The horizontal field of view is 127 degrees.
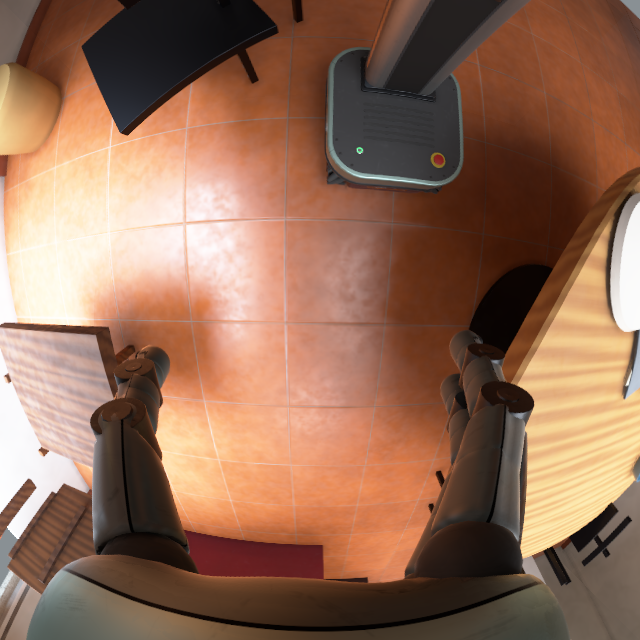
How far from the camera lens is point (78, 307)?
1092 millimetres

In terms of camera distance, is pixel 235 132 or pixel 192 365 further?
pixel 192 365

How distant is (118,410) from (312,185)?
40.55 inches

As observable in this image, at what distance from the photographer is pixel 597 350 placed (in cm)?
36.4

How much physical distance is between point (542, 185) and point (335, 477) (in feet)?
5.960

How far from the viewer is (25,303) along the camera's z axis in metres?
1.073

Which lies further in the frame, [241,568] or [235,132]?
[241,568]

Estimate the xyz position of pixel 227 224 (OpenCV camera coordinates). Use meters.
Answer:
(-0.347, -0.359, 1.002)

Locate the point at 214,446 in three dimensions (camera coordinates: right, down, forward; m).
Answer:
(-0.557, 0.668, 1.349)

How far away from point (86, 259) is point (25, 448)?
4.663 feet

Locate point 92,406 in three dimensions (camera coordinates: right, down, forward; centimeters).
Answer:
(-67.2, 25.5, 63.7)

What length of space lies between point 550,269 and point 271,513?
210.3 cm

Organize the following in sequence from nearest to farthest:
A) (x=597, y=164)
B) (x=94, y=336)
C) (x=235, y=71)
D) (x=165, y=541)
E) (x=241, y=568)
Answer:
(x=165, y=541)
(x=94, y=336)
(x=235, y=71)
(x=597, y=164)
(x=241, y=568)

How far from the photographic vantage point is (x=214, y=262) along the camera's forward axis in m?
1.048

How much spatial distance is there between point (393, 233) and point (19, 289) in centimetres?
209.0

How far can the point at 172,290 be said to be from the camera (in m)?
1.079

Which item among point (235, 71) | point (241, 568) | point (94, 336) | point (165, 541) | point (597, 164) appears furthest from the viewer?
point (241, 568)

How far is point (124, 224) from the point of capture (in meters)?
0.980

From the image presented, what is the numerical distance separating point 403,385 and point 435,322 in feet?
1.044

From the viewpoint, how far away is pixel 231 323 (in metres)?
1.129

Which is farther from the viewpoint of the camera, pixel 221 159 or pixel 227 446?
pixel 227 446

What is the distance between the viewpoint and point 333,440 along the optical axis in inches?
52.40

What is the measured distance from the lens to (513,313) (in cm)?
108.6
